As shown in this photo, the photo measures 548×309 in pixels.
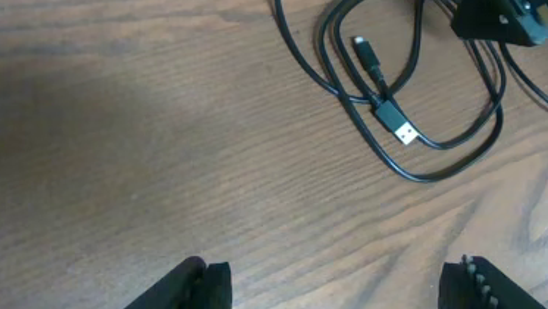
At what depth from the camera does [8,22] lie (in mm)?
277

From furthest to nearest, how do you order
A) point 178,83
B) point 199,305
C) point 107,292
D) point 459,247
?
point 459,247 → point 178,83 → point 107,292 → point 199,305

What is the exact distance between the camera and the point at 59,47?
0.28m

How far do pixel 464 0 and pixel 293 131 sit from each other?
149 mm

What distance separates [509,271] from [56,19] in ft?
1.10

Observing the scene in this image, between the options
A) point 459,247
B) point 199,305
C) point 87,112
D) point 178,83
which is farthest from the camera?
point 459,247

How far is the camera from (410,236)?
312 mm

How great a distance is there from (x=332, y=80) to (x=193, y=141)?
10.6 centimetres

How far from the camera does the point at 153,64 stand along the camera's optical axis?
295 millimetres

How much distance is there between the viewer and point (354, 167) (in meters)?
0.32

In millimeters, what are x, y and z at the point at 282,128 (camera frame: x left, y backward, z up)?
(-7, -308, 17)

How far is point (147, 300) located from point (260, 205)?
210 millimetres

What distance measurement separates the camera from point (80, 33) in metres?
0.29

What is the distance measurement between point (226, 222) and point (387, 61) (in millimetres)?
171

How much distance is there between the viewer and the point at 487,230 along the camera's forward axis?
332 mm

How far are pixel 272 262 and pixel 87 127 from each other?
12.6 cm

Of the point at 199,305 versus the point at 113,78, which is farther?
the point at 113,78

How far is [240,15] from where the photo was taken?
324mm

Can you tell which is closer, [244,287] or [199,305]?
[199,305]

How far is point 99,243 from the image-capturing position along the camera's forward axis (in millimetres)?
258

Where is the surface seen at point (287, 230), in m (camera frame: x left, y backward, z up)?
(-0.009, -0.289, -0.044)

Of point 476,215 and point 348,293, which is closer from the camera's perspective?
point 348,293

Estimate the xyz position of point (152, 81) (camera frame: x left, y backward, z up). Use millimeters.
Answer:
(71, -291, 44)
